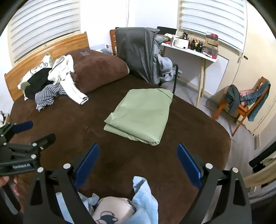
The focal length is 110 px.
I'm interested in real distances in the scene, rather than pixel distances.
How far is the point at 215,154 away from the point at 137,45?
816mm

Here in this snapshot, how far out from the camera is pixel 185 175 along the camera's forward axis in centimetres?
34.1

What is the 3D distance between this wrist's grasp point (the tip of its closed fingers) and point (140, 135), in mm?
311

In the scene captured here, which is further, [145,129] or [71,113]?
[71,113]

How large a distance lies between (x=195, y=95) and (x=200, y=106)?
23.6cm

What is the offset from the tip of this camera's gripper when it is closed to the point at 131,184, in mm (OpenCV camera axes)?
(-23, 226, 206)

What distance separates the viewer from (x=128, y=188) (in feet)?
1.06

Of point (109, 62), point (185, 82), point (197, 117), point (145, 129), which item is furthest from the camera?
point (185, 82)

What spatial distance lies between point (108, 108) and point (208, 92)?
1540 mm

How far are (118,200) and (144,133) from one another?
27.8 centimetres

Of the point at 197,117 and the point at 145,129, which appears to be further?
the point at 197,117

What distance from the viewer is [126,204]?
0.773ft

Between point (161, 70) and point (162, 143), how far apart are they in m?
0.49

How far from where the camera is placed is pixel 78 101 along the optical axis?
655 millimetres

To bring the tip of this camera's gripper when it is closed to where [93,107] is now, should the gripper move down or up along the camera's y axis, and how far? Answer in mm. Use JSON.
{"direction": "up", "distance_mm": 82}

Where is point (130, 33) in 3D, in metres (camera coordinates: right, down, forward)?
(-0.047, -0.579, 0.592)

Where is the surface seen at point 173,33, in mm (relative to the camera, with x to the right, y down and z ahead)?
(552, -1248, 1204)

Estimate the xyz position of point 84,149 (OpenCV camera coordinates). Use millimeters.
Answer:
(-248, 164, 432)

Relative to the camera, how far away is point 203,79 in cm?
129.1

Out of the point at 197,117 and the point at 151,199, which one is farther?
the point at 197,117

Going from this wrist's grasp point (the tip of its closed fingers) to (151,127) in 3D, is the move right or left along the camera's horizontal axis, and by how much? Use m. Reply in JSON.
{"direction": "right", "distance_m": 0.059}

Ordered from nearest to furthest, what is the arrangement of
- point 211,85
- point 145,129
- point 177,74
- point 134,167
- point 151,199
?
point 151,199 → point 134,167 → point 145,129 → point 177,74 → point 211,85

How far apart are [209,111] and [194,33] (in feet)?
3.73

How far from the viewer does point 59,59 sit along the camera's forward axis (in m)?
0.66

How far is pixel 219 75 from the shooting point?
1101mm

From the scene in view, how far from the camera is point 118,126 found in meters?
0.45

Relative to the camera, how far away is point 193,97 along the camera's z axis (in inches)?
57.07
